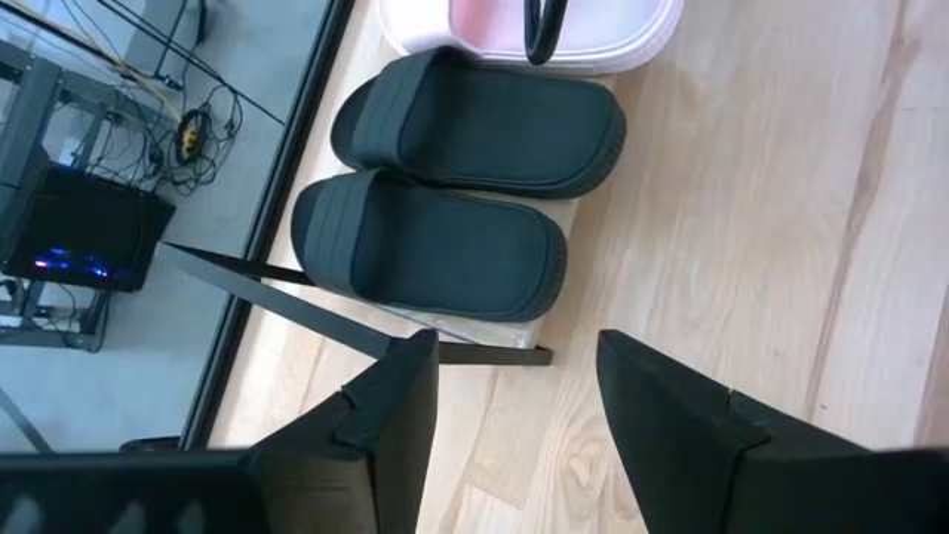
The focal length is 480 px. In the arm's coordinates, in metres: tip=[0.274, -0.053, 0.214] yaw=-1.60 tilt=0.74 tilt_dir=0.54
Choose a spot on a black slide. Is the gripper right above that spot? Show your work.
Black slide: at (485, 128)
Spot straight below the gripper: (651, 380)
Error right in the picture: about -0.084 m
Error up in the picture: about 0.166 m
Picture right, in the arm's axes = (cos(yaw), sin(yaw)) = (cos(-1.60), sin(-1.60)) = (-0.029, -1.000)
Picture up, in the arm's axes = (-sin(yaw), cos(yaw)) = (1.000, -0.029)
Move = error right * picture right + error up * picture up = -0.084 * (-0.029, -1.000) + 0.166 * (1.000, -0.029) = (0.168, 0.079) m
New position = tip + move = (0.274, -0.053) + (0.168, 0.079) = (0.442, 0.026) m
Distance to move = sqrt(0.168^2 + 0.079^2) = 0.186 m
Lined up (within 0.02 m)? 0.186 >= 0.02, so no
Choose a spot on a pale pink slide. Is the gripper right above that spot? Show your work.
Pale pink slide: at (617, 30)
Spot straight below the gripper: (651, 380)
Error right in the picture: about 0.008 m (measured in the arm's xy plane; from this camera angle, the point appears left of the landing spot)
Error up in the picture: about 0.205 m
Picture right, in the arm's axes = (cos(yaw), sin(yaw)) = (cos(-1.60), sin(-1.60)) = (-0.029, -1.000)
Picture up, in the arm's axes = (-sin(yaw), cos(yaw)) = (1.000, -0.029)
Move = error right * picture right + error up * picture up = 0.008 * (-0.029, -1.000) + 0.205 * (1.000, -0.029) = (0.205, -0.014) m
New position = tip + move = (0.274, -0.053) + (0.205, -0.014) = (0.479, -0.067) m
Distance to move = sqrt(0.205^2 + (-0.014)^2) = 0.205 m
Lined up (within 0.02 m)? 0.205 >= 0.02, so no
